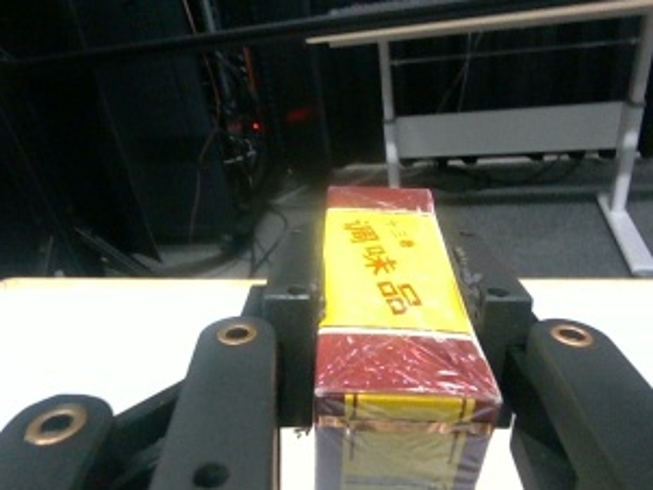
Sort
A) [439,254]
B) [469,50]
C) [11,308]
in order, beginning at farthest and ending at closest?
1. [469,50]
2. [11,308]
3. [439,254]

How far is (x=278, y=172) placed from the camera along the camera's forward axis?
7.180ft

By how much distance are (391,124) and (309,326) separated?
5.258 ft

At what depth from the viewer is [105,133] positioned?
1359 millimetres

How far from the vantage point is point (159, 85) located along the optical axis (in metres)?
1.41

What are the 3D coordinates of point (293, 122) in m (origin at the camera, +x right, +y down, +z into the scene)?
(-0.148, -0.560, 2.150)

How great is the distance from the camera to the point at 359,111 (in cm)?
204.4

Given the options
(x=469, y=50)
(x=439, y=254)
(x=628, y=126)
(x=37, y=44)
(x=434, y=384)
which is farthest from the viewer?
(x=469, y=50)

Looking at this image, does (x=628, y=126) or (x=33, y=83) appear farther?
(x=628, y=126)

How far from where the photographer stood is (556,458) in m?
0.06

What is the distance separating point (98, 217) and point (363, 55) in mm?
1183

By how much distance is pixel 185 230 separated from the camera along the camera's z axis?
164.1 centimetres

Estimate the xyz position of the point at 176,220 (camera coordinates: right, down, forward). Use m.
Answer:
(-0.511, -0.085, 1.611)

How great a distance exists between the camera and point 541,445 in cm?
6.7

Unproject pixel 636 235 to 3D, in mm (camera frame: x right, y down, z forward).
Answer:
(1008, -32, 1517)

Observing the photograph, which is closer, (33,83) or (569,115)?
(33,83)

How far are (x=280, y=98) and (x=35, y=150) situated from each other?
41.87 inches

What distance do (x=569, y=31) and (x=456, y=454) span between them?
1874 mm

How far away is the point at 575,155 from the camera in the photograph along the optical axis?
81.75 inches

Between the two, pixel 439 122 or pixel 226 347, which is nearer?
pixel 226 347

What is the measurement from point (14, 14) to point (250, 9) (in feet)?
3.02

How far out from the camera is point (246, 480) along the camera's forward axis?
4.7 cm

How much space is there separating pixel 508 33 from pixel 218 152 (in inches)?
42.81
